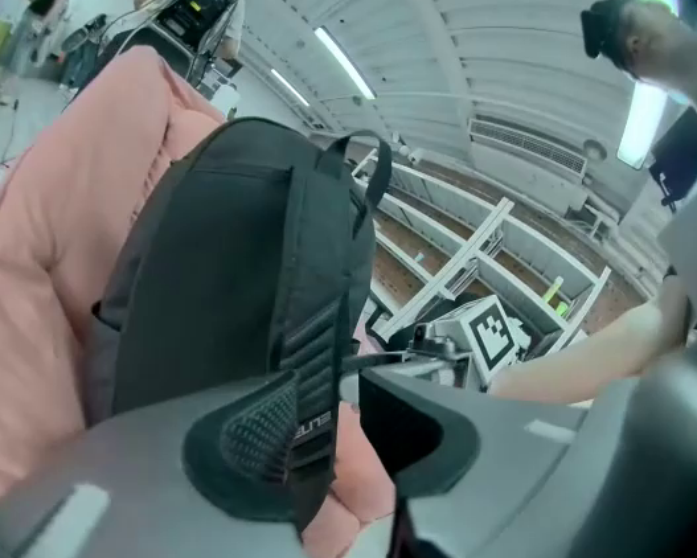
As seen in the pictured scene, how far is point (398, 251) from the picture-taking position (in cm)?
198.3

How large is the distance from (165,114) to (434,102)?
317.5cm

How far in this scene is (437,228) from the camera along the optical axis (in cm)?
180.4

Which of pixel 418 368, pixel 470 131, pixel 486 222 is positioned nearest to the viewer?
pixel 418 368

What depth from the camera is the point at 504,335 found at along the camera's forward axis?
179mm

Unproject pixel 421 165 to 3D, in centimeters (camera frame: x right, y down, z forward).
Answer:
(121.7, -182.4, 292.9)

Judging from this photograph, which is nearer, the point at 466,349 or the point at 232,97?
the point at 466,349

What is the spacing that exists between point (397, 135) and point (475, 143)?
108.7cm

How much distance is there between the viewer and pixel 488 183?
217.8cm

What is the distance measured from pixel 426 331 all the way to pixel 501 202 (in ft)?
6.423

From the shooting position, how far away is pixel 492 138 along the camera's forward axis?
161.6 cm

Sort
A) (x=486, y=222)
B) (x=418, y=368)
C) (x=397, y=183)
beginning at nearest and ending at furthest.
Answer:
(x=418, y=368), (x=486, y=222), (x=397, y=183)

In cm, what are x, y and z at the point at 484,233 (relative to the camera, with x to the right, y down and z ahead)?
(117.3, -37.9, 154.1)

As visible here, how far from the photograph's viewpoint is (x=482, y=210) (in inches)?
66.77

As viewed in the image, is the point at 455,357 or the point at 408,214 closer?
the point at 455,357

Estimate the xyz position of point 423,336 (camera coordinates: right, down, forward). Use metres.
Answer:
(0.088, 0.067, 0.224)

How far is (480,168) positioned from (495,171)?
221 millimetres

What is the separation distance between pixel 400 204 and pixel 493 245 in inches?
44.98

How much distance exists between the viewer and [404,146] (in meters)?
2.440

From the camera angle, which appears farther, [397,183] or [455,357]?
[397,183]

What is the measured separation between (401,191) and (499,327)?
10.400 feet

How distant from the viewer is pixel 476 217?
1.908 metres

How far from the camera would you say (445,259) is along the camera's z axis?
7.606ft
